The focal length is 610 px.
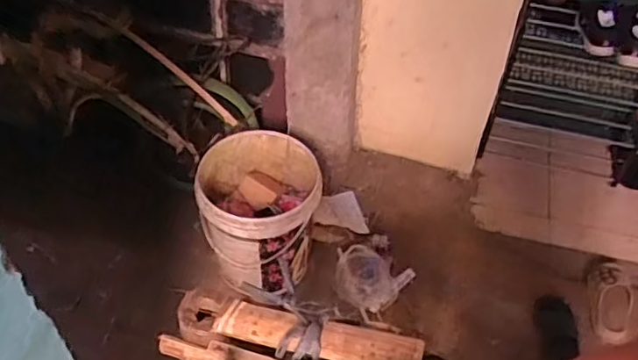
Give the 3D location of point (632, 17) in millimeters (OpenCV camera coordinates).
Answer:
(853, -442, 1666)

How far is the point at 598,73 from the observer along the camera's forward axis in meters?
1.943

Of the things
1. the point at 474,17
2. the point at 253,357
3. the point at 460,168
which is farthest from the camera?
the point at 460,168

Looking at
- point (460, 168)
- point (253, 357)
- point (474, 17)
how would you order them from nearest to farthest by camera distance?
point (253, 357) < point (474, 17) < point (460, 168)

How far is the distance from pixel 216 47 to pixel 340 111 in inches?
15.10

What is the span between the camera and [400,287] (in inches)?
68.68

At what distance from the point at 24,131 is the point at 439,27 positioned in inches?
47.61

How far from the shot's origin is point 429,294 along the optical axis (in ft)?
5.758

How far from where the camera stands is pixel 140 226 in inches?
74.14

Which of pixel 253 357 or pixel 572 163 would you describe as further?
pixel 572 163

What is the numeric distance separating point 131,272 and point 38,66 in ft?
2.081

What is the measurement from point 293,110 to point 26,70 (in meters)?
0.751

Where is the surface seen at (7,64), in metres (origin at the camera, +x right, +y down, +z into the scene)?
(-0.860, -0.318, 1.689)

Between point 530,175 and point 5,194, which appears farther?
point 530,175

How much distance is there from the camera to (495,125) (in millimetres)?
2099

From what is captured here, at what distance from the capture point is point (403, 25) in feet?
5.440

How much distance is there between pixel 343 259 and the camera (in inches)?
69.80

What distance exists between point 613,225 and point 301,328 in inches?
64.17

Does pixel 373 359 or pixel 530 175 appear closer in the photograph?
pixel 373 359

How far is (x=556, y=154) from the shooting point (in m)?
2.105

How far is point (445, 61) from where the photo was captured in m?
1.737

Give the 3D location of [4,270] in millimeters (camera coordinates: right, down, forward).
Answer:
(-314, 90, 612)

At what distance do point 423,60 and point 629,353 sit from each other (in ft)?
4.578
